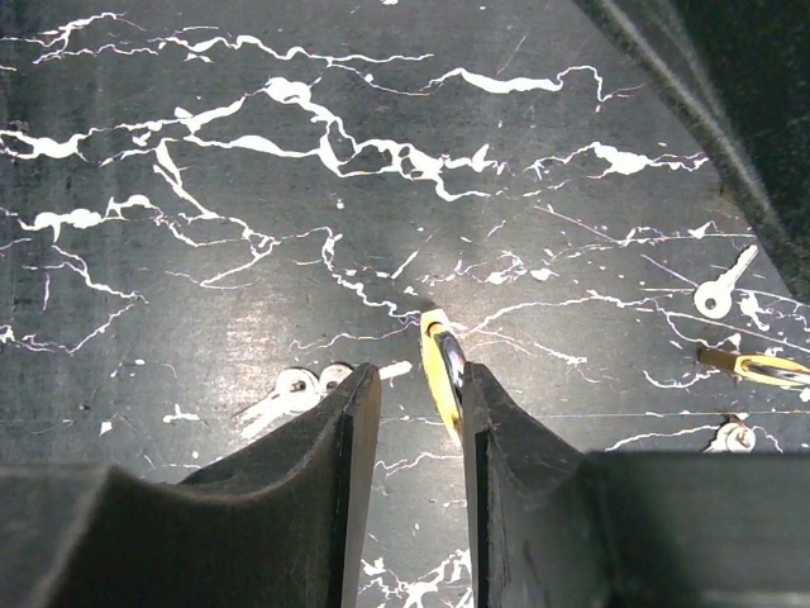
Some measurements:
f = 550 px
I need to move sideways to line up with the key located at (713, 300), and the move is 6in to the right.
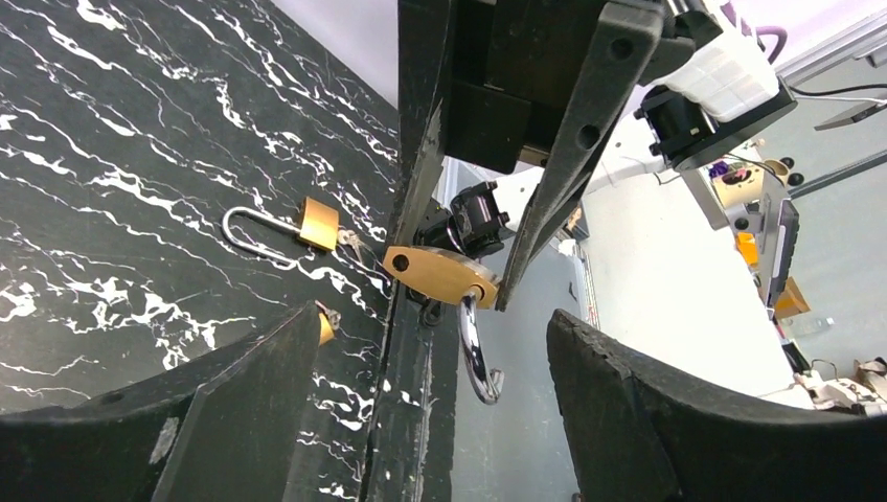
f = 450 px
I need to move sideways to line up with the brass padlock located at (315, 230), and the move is 5in to the left.
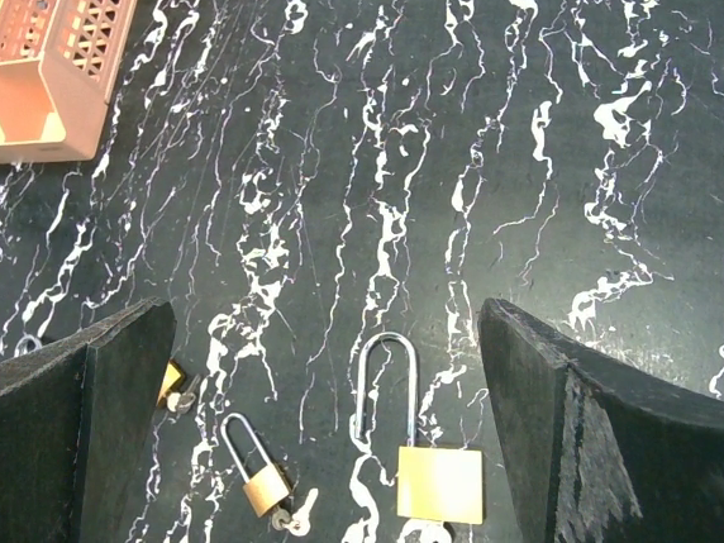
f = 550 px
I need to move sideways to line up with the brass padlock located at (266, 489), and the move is 2in to the left.
